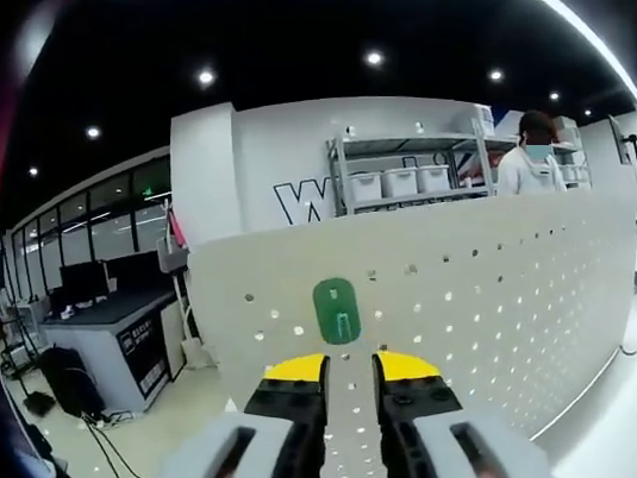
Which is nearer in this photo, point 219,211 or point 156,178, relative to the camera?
point 219,211

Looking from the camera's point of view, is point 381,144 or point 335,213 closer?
point 381,144

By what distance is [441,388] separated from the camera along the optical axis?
0.058m

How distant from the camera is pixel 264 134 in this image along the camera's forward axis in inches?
99.61

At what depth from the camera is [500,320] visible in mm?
158

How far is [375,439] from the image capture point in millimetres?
158

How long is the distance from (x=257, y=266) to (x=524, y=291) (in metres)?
0.213

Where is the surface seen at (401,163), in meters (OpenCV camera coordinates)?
(0.926, -0.856, 2.630)

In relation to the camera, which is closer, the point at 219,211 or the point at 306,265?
the point at 306,265

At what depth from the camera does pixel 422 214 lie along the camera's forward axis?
0.149 m

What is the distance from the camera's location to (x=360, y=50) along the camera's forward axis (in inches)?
80.57

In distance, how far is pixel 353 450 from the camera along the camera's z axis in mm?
158

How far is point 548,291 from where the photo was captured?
0.160m

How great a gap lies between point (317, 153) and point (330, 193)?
451mm

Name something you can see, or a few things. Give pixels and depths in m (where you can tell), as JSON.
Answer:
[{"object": "green hook", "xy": [337, 310], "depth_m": 0.149}, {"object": "person", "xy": [528, 165]}, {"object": "white perforated mounting plate", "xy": [494, 290], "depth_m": 0.156}]

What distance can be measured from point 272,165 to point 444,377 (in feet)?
8.539

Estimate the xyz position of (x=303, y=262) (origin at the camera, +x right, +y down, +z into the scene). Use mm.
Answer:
(-9, 14, 147)

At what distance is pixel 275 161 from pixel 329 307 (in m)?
2.582
